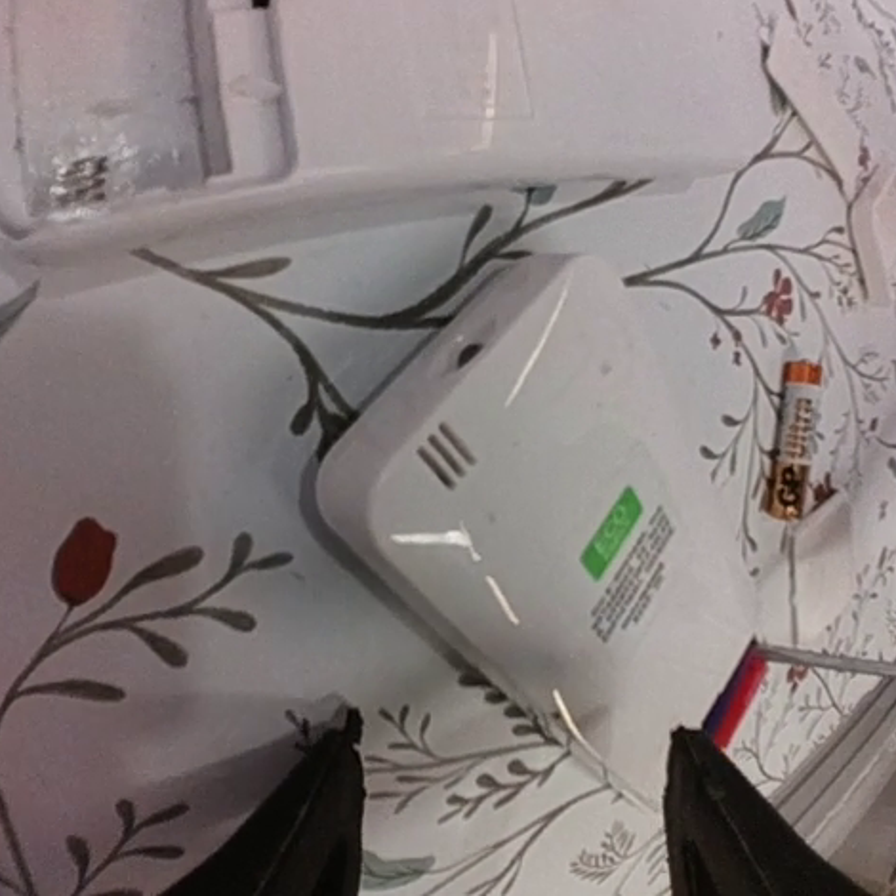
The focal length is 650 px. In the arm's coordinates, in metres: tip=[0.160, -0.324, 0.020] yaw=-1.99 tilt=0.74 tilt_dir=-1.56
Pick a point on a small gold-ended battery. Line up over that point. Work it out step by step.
Small gold-ended battery: pixel (803, 376)
Where the gripper would land: (449, 711)
Offset right in the image ≈ 0.108 m
Offset up in the image ≈ 0.055 m
Image right, in the arm's axes = (cos(yaw), sin(yaw)) = (cos(-1.99), sin(-1.99)) = (-0.407, -0.913)
Image up, in the arm's axes = (-sin(yaw), cos(yaw)) = (0.913, -0.407)
Move = offset right × image right + offset up × image up = 0.108 × (-0.407, -0.913) + 0.055 × (0.913, -0.407) = (0.006, -0.121) m
Target = tip + move = (0.160, -0.324) + (0.006, -0.121) = (0.166, -0.445) m
Distance to move = √(0.006² + (-0.121)²) = 0.121 m
Lined up already (within 0.02 m)? 0.121 ≥ 0.02, so no
